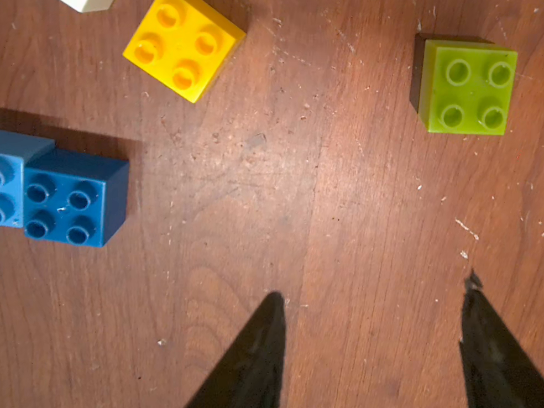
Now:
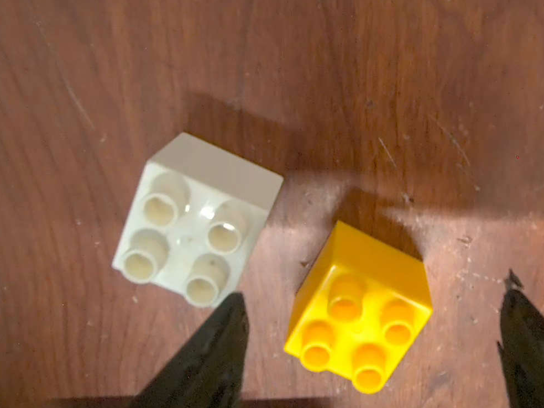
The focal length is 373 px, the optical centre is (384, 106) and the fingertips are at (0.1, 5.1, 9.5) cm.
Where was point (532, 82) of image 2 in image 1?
out of view
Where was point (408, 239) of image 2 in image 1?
[237, 13]
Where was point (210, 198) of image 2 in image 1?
out of view
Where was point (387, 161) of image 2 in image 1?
out of view
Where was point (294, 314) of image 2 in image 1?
[134, 30]
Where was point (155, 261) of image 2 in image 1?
out of view
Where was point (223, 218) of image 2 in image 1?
out of view
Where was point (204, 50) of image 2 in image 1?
out of view
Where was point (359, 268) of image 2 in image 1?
out of view
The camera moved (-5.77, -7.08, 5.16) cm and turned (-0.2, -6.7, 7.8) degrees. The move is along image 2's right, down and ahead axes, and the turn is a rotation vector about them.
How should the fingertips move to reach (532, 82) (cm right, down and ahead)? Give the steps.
Same point in image 1: out of view, so can't triangulate
Estimated depth ≈ 10.7 cm
Right of the camera = (x − centre x) × depth / focal length = (532 − 384) × 10.7 / 373 = 4.2 cm
Down from the camera = (y − centre y) × depth / focal length = (82 − 106) × 10.7 / 373 = -0.7 cm
Offset = (right, down, depth) − fingertips = (4.2, -0.7, 10.7) − (0.1, 5.1, 9.5) = (4.1, -5.8, 1.2) cm
Would closing now pinch that exact spot? no
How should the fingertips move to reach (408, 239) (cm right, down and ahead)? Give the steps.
Same point in image 1: (237, 13)
Lens distortion: small, but non-square pixels can throw off triangulation
Estimated depth ≈ 11.9 cm
Right of the camera ≈ 0.8 cm
Down from the camera ≈ 3.9 cm
Offset = (right, down, depth) − fingertips = (0.8, 3.9, 11.9) − (0.1, 5.1, 9.5) = (0.7, -1.2, 2.4) cm
Would closing now pinch that exact spot? no
